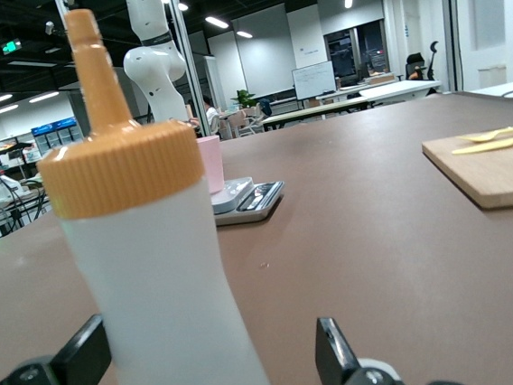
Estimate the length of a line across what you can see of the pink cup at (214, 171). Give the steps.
Actual size ≈ 8.7 cm
Edge pixels: (207, 136), (218, 190)
Size in the image = √((218 − 207)² + (190 − 136)²) = 55 px
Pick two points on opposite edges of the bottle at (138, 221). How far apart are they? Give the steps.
Actual size ≈ 4.5 cm
Edge pixels: (68, 244), (210, 199)
Size in the image = √((210 − 68)² + (244 − 199)²) = 149 px
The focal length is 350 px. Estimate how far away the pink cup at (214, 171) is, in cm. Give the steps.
Depth = focal length × actual size / size in the image = 350 × 8.7 / 55 = 55.4 cm
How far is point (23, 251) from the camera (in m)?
0.630
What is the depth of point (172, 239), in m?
0.104
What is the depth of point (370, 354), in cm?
21.0
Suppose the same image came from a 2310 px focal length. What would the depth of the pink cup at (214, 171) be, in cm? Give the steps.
Depth = focal length × actual size / size in the image = 2310 × 8.7 / 55 = 365.4 cm
